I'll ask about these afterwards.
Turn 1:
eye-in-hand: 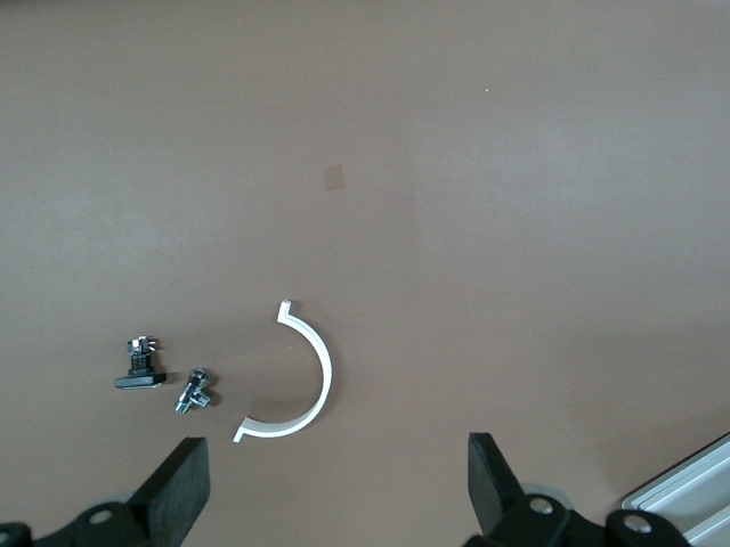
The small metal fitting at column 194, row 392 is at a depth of 571 millimetres.
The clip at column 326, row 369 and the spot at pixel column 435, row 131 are 326 millimetres apart.
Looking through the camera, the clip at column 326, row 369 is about 561 millimetres away.
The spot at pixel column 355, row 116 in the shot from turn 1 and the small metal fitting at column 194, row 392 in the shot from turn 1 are 407 millimetres apart.
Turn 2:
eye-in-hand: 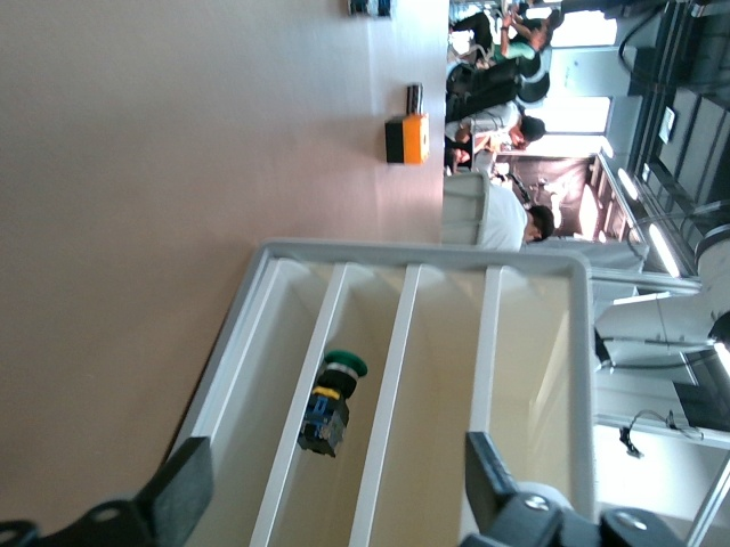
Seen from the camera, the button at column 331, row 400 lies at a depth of 342 millimetres.
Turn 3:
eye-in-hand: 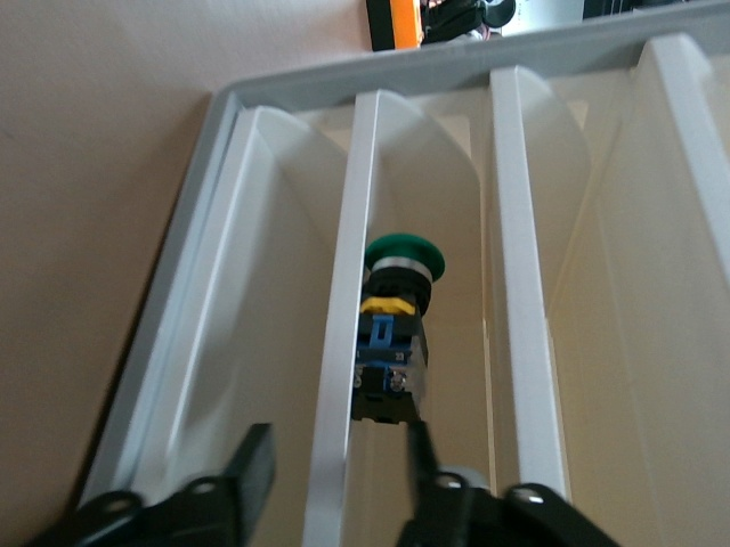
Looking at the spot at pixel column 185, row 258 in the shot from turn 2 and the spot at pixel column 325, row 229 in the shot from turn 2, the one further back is the spot at pixel column 325, row 229 in the shot from turn 2.
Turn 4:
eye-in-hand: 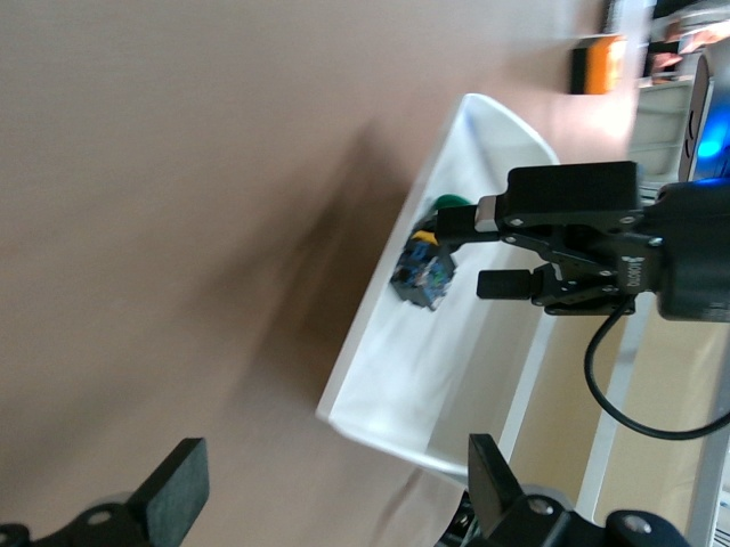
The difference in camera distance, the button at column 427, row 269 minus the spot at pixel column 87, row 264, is 82 millimetres.
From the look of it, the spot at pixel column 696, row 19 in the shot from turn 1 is 521 millimetres from the camera.
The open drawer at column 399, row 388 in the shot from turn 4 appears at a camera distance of 365 millimetres.
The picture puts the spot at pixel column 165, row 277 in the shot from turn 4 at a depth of 253 millimetres.
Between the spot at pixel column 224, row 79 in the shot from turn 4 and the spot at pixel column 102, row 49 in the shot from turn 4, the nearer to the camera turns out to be the spot at pixel column 102, row 49 in the shot from turn 4.
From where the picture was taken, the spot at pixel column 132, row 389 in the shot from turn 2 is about 289 millimetres away.
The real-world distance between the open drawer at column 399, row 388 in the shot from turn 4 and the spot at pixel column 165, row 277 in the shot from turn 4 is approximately 203 millimetres.
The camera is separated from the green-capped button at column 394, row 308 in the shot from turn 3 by 175 millimetres.
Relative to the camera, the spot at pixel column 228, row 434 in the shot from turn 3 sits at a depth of 199 millimetres.
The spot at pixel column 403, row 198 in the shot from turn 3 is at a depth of 269 millimetres.
